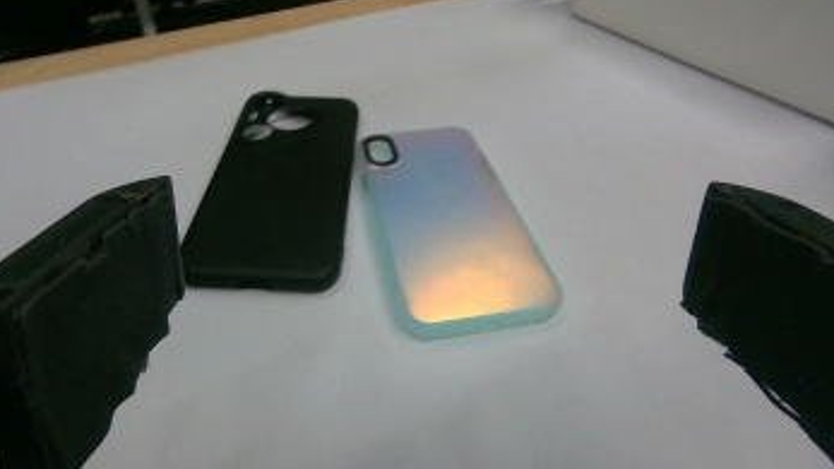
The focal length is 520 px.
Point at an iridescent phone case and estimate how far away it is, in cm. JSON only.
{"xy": [472, 280], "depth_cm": 24.0}
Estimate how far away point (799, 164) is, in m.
0.334
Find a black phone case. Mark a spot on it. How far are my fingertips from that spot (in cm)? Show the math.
Where the fingertips would meet: pixel (429, 215), depth ≈ 11.4 cm
Black phone case: pixel (263, 244), depth ≈ 25.0 cm
Ahead = object depth - fingertip depth = 25.0 - 11.4 = 13.6 cm
Right of the fingertips ≈ -6.8 cm
Down from the fingertips ≈ 2.3 cm
Straight-line distance = √(ahead² + right² + down²) = √(13.6² + (-6.8)² + 2.3²) = 15.4 cm
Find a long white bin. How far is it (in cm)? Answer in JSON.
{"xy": [760, 1], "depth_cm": 37.1}
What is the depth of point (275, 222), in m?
0.262
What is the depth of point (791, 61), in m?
0.370
